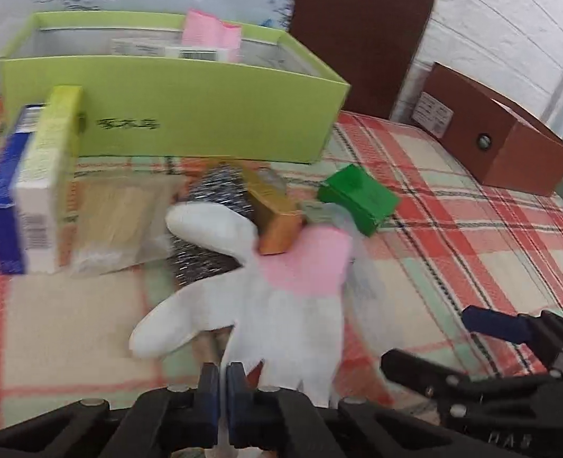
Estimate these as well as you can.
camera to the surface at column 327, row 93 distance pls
The z-distance from the camera to the surface at column 327, row 93 is 325 mm.
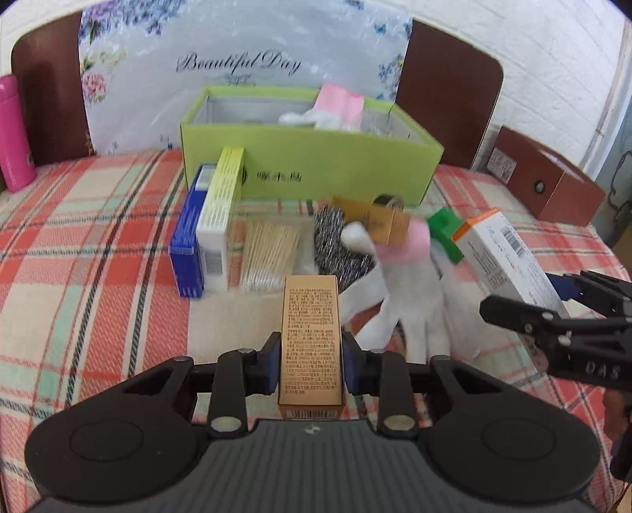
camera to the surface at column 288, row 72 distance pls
The z-distance from the camera to the surface at column 288, row 72 is 347 mm.
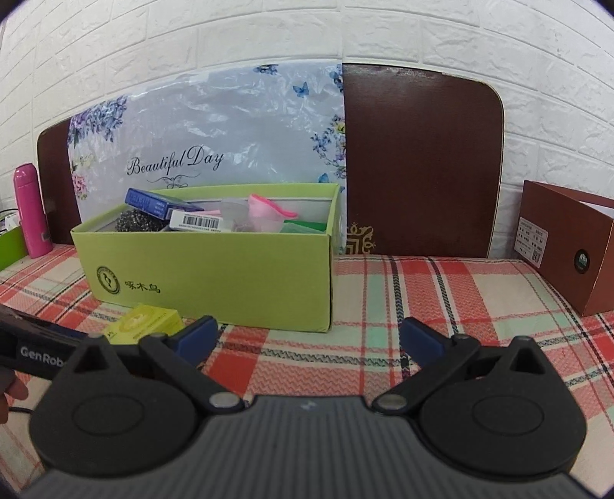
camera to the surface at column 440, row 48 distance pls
The z-distance from the camera to the surface at column 440, row 48 is 278 mm.
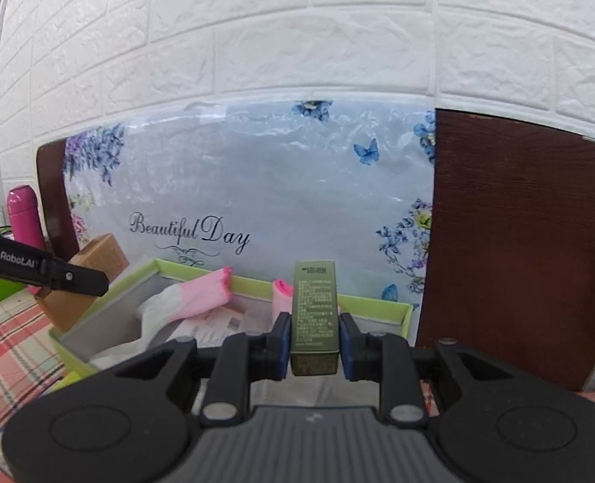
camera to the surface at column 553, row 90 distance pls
The z-distance from the camera to the surface at column 553, row 90 is 170 mm.
